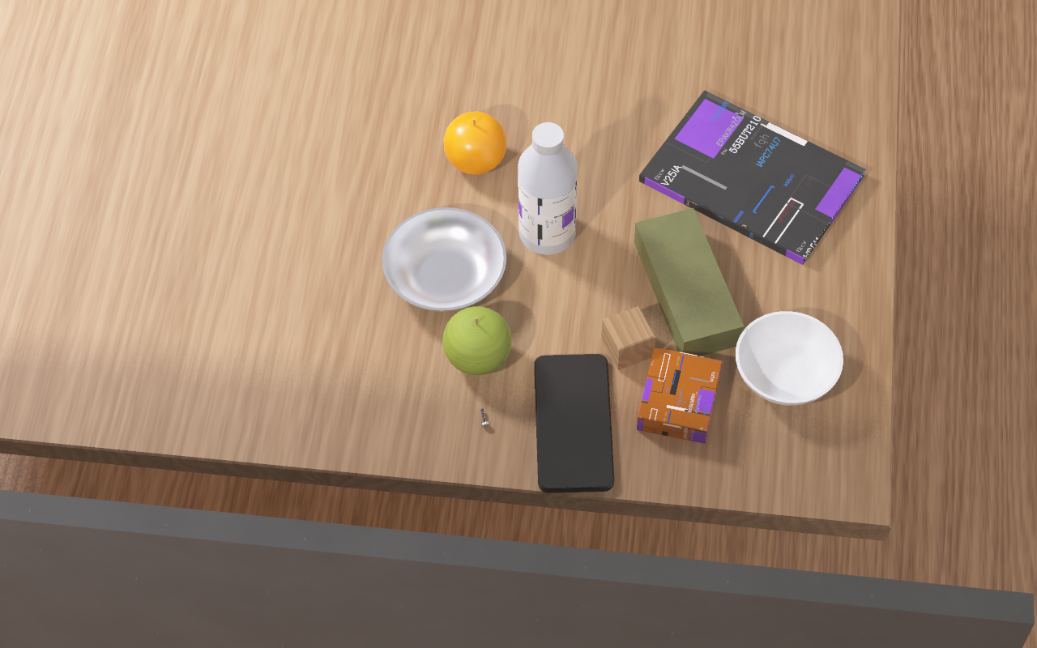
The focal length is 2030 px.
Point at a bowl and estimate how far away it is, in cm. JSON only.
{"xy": [444, 259], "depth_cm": 204.0}
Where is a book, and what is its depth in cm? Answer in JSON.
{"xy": [753, 176], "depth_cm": 208.1}
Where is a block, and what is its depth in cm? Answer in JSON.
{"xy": [688, 283], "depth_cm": 198.5}
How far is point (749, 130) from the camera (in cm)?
211.4
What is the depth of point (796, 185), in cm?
207.5
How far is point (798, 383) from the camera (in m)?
1.96
